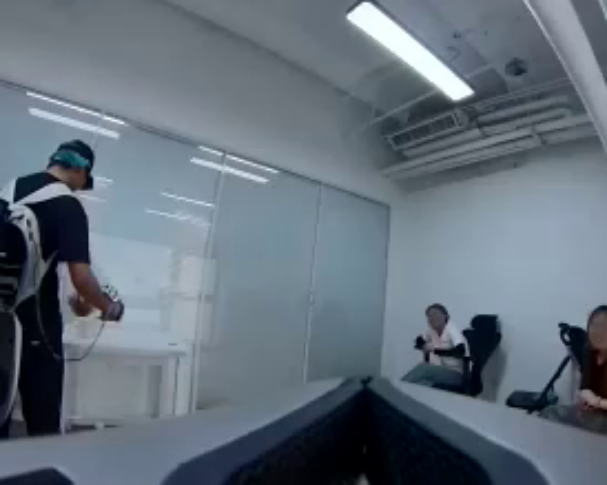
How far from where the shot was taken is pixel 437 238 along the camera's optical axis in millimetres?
3596

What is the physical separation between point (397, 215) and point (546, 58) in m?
2.495

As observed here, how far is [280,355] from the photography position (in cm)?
320.9

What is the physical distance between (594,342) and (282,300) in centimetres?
259.3

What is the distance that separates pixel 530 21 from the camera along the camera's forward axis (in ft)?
6.003

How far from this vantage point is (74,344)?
1979 millimetres

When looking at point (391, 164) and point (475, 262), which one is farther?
point (391, 164)

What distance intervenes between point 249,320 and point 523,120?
3.129 metres

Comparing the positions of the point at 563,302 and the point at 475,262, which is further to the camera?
the point at 475,262

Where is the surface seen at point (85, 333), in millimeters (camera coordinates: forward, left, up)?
(2107, 1478, -613)

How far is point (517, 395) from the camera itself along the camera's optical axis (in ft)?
7.531

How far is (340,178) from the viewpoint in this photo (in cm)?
370.3

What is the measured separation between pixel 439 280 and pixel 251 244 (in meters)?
2.050

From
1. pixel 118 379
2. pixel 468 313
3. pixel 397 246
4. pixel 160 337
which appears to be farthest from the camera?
pixel 397 246

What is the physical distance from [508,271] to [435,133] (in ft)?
5.191

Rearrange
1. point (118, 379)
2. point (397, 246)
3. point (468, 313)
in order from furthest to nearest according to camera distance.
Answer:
point (397, 246) → point (468, 313) → point (118, 379)

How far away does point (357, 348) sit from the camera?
3704mm

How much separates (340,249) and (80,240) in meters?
2.730

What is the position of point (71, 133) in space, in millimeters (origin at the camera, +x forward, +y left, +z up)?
(2426, 1886, 826)

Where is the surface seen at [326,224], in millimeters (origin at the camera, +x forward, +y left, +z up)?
(3593, -246, 190)

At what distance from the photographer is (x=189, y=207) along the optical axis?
2.889 meters

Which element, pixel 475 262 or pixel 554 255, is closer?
pixel 554 255

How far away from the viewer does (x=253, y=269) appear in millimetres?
3141
